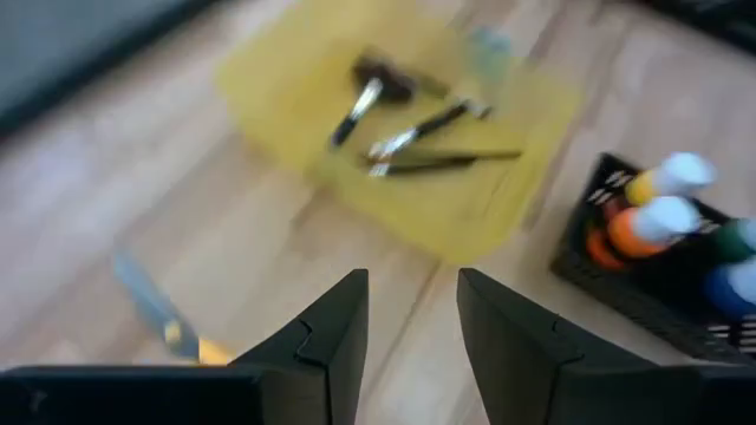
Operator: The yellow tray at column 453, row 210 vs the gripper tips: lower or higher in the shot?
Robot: higher
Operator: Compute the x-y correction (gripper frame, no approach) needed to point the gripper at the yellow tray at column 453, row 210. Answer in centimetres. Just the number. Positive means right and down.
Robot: 5.2, 5.5
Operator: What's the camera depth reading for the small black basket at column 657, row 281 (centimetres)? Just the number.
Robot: 31.0
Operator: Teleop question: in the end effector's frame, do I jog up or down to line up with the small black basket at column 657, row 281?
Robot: down
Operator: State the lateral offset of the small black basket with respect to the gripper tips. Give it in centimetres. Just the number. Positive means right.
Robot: 21.5
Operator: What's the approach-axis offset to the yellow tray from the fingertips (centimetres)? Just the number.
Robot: 22.2
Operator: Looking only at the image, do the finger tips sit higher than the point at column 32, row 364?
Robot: yes
